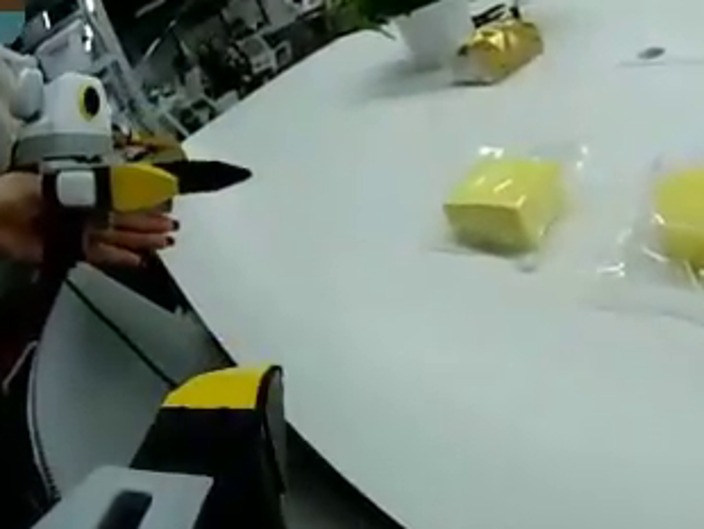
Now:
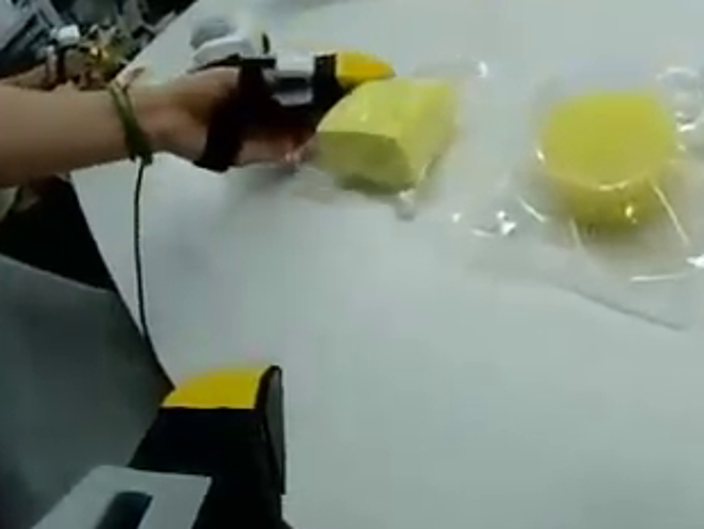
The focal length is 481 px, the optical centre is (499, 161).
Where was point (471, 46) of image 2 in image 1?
[573, 134]
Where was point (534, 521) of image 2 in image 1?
[666, 506]
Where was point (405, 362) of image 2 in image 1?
[537, 385]
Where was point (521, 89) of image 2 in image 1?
[624, 169]
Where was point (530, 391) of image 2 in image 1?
[657, 400]
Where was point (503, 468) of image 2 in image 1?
[635, 464]
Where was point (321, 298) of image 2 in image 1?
[447, 336]
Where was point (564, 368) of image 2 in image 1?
[685, 380]
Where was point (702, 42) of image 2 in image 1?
out of view
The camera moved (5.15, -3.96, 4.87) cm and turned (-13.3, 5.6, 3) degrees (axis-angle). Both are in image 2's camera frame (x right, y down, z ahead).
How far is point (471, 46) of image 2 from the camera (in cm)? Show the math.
Match in image 1: (573, 134)
Lens distortion: small
Without the rotation = (573, 134) rotated by (13.3, -5.6, -3) degrees = (523, 16)
Disparity in x = 523 − 471 = 52 px
Pixels from centre = 523 − 499 = 24 px
Depth = (focal length × move right − pixels from centre × move ahead) ÷ disparity = (481 × 5.15 − 24 × 4.87) ÷ 52 = (2477.15 − 116.88) ÷ 52 = 2360.27 ÷ 52 = 45.4 cm
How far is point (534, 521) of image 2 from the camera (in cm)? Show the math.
Match in image 1: (666, 506)
Lens distortion: too large to triangulate
Depth ≈ 16.1 cm
